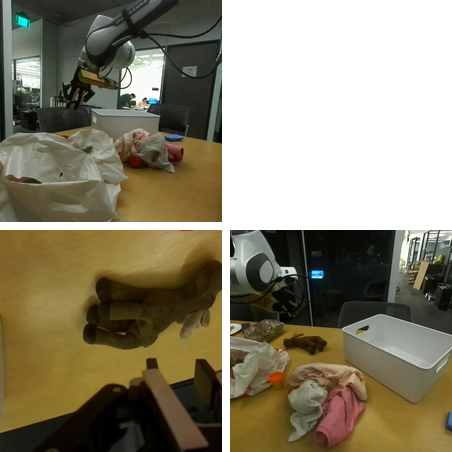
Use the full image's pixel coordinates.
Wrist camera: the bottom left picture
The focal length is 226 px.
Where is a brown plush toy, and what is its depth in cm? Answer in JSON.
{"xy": [154, 308], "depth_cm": 33.5}
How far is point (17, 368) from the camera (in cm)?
44.6
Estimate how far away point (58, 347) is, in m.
0.419
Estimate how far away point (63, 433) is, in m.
0.085
